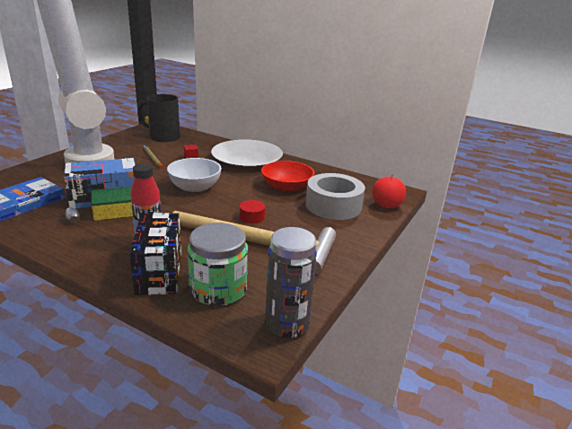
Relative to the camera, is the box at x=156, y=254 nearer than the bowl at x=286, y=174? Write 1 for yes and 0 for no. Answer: 1
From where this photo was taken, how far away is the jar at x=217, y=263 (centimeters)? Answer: 62.7 centimetres
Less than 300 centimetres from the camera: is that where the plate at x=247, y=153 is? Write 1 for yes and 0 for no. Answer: 1
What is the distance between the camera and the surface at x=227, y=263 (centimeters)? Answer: 63.0 centimetres
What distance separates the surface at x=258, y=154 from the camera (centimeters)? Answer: 117.2 centimetres
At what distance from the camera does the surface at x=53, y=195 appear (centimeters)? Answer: 89.8 centimetres
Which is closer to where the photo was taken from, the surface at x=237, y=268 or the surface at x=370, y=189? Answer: the surface at x=237, y=268
